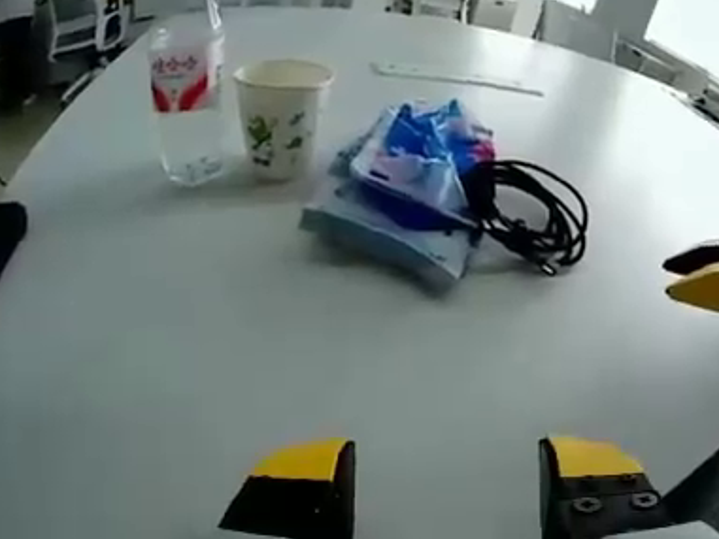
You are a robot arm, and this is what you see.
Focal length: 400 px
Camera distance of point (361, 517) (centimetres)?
14.3 cm
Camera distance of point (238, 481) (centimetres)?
15.0 cm
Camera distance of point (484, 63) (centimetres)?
65.7 cm
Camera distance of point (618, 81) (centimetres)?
87.3 cm
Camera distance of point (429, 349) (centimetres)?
20.7 cm
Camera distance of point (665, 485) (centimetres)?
14.5 cm
